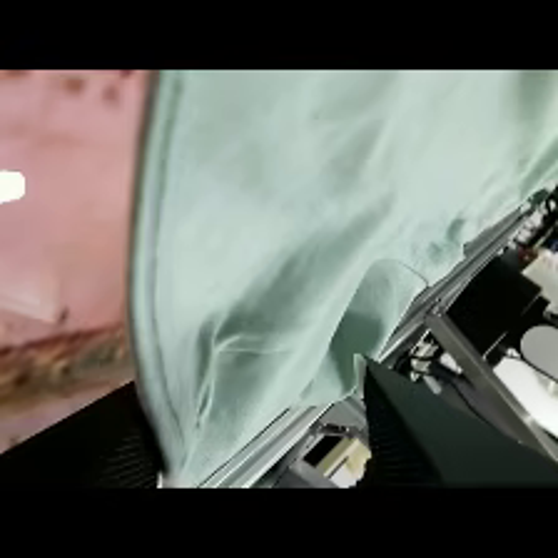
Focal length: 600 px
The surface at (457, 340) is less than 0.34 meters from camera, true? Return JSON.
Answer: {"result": false}
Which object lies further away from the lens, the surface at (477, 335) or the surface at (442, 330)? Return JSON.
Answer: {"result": "surface at (477, 335)"}
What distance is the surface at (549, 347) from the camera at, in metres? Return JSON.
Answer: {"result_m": 0.708}
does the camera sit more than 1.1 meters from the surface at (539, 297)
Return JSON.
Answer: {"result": false}
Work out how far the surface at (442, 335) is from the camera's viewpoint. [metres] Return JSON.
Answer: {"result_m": 0.612}
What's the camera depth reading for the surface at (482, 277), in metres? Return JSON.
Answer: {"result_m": 0.736}
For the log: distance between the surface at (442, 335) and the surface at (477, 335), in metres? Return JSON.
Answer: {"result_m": 0.161}
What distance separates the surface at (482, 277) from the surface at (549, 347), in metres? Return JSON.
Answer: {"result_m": 0.112}
